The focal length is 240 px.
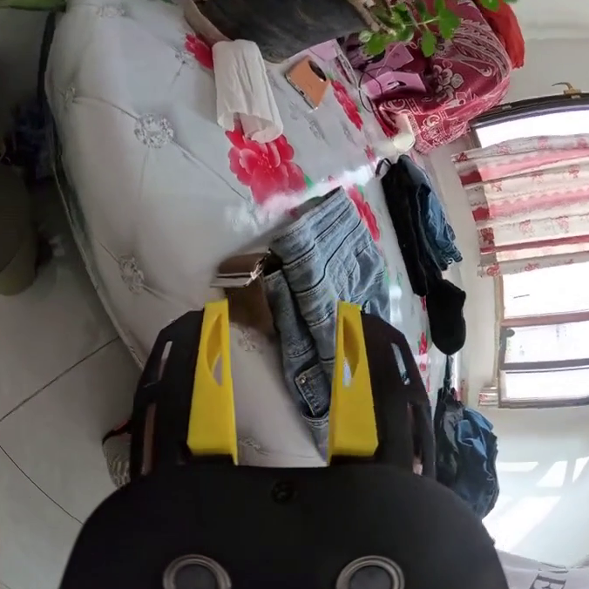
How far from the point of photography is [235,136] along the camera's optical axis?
249 mm

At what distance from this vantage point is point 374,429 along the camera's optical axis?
0.211ft

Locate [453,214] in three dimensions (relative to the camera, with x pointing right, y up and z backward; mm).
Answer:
(1429, 723, -1875)

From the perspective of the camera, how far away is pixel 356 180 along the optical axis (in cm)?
50.2

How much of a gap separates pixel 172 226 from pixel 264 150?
0.176m

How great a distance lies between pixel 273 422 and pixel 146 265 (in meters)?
0.211

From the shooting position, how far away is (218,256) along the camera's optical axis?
0.224 metres

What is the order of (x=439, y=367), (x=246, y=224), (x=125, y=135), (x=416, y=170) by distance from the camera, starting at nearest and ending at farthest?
(x=125, y=135) < (x=246, y=224) < (x=416, y=170) < (x=439, y=367)

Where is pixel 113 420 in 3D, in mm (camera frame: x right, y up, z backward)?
(-752, -518, -769)

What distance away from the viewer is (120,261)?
0.624 feet

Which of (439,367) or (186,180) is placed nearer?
(186,180)

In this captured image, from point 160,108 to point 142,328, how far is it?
0.219 metres

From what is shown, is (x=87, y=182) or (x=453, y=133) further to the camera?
(x=453, y=133)

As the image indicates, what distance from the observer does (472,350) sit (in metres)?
2.341

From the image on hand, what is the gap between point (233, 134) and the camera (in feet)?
0.804

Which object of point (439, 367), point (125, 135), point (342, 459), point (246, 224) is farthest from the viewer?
point (439, 367)

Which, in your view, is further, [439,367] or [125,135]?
[439,367]

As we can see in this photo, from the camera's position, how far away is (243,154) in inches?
10.11

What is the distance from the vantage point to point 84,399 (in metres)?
0.701

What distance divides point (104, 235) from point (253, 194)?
0.163 m

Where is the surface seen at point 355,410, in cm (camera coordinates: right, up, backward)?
(1.9, -3.6, -7.0)

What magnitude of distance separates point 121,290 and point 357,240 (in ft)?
0.999

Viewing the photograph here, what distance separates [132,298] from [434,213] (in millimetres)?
837
